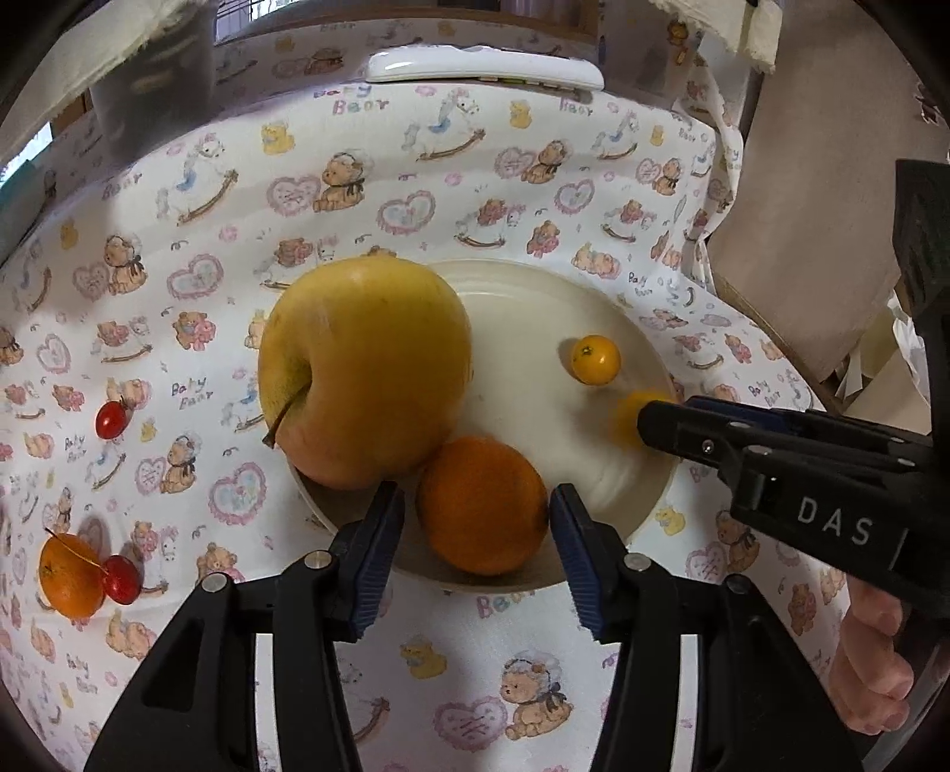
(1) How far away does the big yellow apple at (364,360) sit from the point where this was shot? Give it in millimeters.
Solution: 102 millimeters
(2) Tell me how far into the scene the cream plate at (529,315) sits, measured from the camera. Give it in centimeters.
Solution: 22.2 centimeters
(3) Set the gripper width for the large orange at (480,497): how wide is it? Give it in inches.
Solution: 1.8 inches
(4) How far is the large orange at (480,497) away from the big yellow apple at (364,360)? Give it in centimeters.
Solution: 5.4 centimeters
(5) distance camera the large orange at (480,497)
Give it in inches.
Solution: 4.4 inches
